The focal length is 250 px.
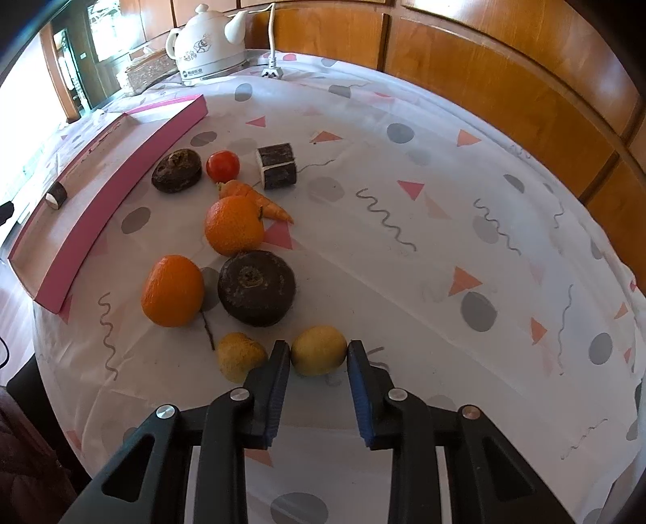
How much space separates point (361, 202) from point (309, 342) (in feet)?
0.399

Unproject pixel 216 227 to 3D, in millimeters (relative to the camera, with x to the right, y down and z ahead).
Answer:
(-58, -31, 133)

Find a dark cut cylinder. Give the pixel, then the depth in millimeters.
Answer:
(278, 165), 162 millimeters

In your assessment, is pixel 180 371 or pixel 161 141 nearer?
pixel 180 371

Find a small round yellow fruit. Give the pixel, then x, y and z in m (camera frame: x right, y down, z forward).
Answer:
(318, 350), at (0.001, 0.032, 0.111)

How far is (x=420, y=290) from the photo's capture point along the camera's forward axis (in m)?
0.153

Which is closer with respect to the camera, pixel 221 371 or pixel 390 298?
pixel 221 371

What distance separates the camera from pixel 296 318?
0.141 m

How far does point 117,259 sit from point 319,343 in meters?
0.170

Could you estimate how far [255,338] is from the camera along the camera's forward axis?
13.4 cm

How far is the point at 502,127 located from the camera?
229 millimetres

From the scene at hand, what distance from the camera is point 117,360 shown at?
4.59 inches

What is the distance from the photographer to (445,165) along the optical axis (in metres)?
0.211

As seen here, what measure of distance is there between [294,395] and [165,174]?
19.3 centimetres

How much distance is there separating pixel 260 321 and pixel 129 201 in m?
0.183

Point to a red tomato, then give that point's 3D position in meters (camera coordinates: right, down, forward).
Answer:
(223, 165), at (-0.075, -0.093, 0.173)

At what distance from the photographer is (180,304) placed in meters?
0.114

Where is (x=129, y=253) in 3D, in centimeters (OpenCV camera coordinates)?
(-14.6, -2.2, 15.3)

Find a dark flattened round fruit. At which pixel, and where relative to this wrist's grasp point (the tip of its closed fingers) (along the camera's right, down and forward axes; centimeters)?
(257,287), offset (-3.2, -3.3, -0.3)

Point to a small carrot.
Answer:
(258,199)

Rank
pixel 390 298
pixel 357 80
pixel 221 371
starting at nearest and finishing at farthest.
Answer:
pixel 221 371, pixel 390 298, pixel 357 80

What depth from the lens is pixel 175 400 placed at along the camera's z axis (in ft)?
0.367
